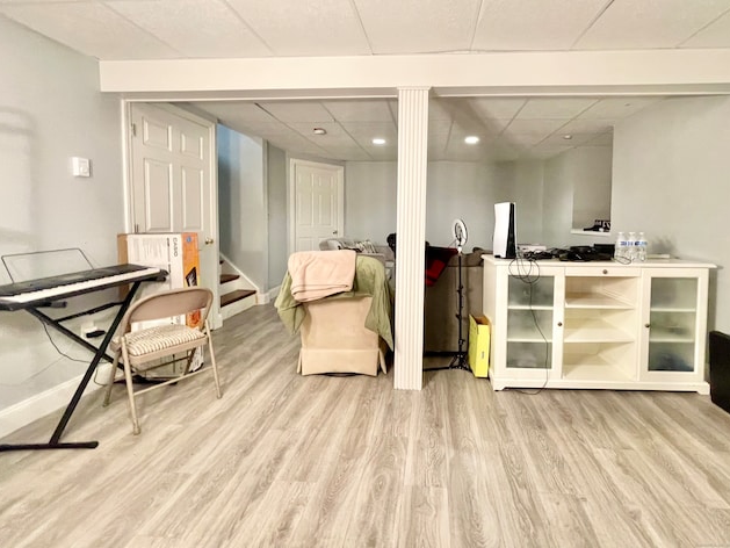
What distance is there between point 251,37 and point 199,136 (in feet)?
5.59

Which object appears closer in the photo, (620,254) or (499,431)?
(499,431)

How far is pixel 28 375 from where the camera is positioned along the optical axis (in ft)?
7.74

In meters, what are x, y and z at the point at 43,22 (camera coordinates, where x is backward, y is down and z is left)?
(-2.28, -1.36, 1.74)

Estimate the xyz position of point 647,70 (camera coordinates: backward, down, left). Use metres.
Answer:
(-2.59, -1.25, -1.73)

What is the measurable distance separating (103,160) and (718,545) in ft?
12.3

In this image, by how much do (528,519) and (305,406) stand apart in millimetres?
1405

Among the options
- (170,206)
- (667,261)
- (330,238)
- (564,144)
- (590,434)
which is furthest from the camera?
(330,238)

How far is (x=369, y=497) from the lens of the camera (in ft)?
5.66

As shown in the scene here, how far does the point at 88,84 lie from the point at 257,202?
2.69 metres

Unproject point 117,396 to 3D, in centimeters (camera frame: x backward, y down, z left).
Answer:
(-273, 79, 160)

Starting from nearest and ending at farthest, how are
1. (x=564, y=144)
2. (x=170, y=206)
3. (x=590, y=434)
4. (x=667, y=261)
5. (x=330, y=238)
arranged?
(x=590, y=434) < (x=667, y=261) < (x=170, y=206) < (x=564, y=144) < (x=330, y=238)

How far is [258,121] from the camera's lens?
4.15 m

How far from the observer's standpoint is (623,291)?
2.91m

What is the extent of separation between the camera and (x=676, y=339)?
2.78 m

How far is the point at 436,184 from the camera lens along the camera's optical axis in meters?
7.10

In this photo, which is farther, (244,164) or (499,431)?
(244,164)

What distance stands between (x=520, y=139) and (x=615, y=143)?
3.57 feet

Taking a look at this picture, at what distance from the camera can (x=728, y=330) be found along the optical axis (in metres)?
2.76

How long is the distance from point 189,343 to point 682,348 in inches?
125

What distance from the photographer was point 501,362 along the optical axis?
282cm

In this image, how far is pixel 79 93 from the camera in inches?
105

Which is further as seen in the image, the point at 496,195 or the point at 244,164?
the point at 496,195
